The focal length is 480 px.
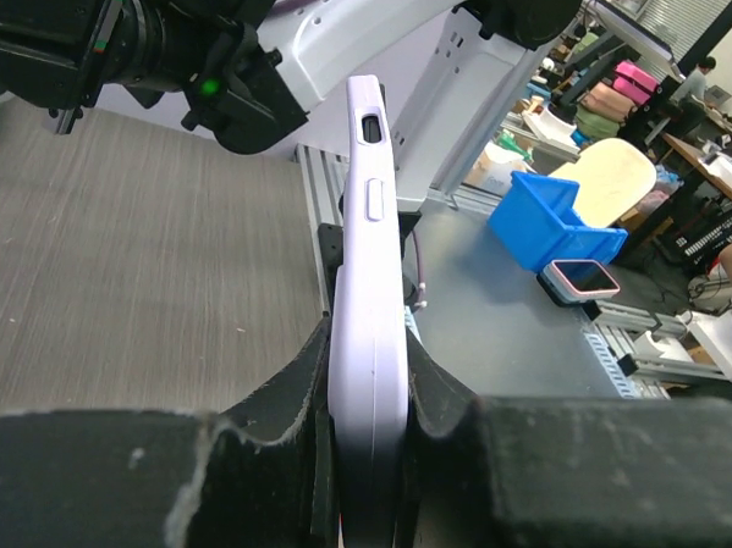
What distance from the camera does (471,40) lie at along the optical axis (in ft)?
1.29

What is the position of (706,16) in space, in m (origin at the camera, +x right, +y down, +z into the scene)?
(2.663, -2.014, 3.631)

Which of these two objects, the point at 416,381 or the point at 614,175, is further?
the point at 614,175

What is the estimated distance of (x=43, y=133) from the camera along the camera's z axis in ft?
1.90

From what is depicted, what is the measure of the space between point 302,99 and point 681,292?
12.237 feet

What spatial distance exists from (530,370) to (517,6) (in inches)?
18.31

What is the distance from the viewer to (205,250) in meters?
0.56

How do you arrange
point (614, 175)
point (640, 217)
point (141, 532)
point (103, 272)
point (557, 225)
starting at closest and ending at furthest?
point (141, 532), point (103, 272), point (557, 225), point (614, 175), point (640, 217)

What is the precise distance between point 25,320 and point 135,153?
293mm

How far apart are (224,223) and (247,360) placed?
0.670ft

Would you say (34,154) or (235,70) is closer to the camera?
(235,70)

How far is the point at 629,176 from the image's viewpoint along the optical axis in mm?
1923

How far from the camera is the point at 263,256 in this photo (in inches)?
23.41

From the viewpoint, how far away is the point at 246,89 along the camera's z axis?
324 millimetres

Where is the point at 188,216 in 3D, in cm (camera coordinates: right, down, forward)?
(-21.6, -7.0, 58.7)

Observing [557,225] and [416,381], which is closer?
[416,381]

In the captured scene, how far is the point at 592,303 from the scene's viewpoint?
81.9 cm

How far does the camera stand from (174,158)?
0.66m

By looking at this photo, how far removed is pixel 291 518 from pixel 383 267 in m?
0.05

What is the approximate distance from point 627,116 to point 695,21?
82.1cm

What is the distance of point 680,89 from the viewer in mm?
3912

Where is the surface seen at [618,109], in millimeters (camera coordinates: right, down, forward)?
(2140, -1396, 3966)

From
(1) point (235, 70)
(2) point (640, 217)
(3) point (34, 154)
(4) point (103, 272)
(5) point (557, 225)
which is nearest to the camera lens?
(1) point (235, 70)
